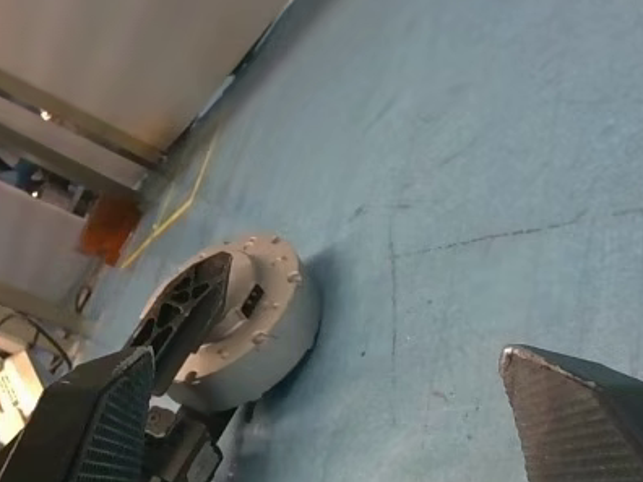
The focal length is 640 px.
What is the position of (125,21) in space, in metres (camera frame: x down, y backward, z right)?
(-0.257, -0.753, -0.229)

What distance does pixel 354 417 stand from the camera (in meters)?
0.243

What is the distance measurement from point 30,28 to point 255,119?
1.273 feet

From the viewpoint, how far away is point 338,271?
1.016 ft

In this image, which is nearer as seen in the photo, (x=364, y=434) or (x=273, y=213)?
(x=364, y=434)

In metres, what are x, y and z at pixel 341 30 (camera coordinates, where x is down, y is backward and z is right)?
(-0.152, -0.481, 0.014)

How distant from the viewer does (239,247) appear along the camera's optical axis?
1.070 ft

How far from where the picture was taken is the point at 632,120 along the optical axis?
7.79 inches

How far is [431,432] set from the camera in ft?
0.674

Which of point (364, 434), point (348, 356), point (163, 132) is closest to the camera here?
point (364, 434)

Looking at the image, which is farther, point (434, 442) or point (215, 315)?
point (215, 315)

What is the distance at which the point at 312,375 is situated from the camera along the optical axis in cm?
28.4

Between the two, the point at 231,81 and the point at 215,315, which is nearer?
the point at 215,315

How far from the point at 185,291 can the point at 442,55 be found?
166 millimetres

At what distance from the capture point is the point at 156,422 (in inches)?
10.56

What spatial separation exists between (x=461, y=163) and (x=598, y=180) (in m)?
0.070

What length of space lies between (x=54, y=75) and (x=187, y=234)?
1.215ft

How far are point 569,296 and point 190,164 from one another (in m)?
0.635

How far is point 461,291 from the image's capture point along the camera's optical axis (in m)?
0.225

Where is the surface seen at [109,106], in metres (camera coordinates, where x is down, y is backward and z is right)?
(-0.186, -0.875, -0.291)

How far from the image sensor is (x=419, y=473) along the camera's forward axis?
0.201 metres

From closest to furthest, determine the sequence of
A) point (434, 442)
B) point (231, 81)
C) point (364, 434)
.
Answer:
point (434, 442) → point (364, 434) → point (231, 81)

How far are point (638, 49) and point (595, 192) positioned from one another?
0.049m
